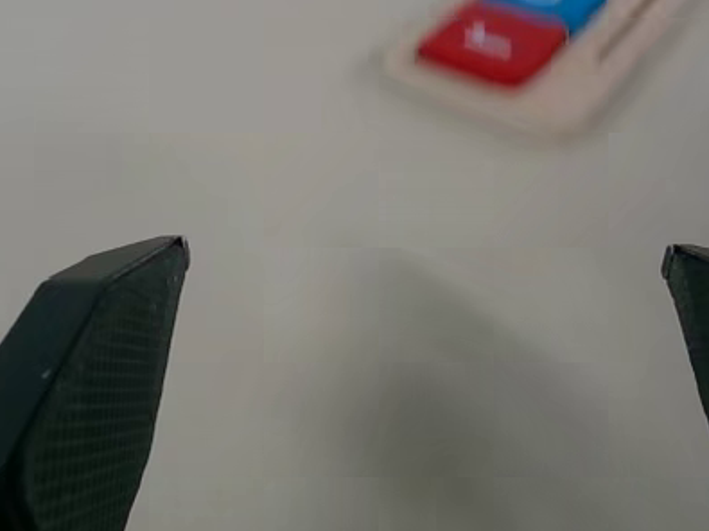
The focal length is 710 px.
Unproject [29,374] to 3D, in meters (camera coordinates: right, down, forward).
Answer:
(-0.029, 0.010, 0.064)

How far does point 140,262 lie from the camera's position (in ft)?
0.277

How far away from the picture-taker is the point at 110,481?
2.95 inches

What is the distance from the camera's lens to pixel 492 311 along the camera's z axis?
137mm

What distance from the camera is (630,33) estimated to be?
192 mm

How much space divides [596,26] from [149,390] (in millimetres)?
164

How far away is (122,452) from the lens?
0.078 meters

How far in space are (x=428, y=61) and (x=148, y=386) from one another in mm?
135

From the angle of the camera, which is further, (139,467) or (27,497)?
(139,467)

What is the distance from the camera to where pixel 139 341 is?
83 mm

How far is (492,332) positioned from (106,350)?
0.261 feet

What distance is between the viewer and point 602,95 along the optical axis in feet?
0.571

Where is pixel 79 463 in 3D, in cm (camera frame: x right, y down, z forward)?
(-2.6, 1.9, 6.8)

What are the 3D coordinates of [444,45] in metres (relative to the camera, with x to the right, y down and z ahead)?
(0.025, -0.060, 0.190)

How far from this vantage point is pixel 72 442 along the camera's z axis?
2.62 inches

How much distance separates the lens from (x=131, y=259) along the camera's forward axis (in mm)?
85

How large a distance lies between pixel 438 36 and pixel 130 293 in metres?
0.140

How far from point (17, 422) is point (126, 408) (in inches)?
0.76

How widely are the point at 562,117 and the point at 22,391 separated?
14.7cm
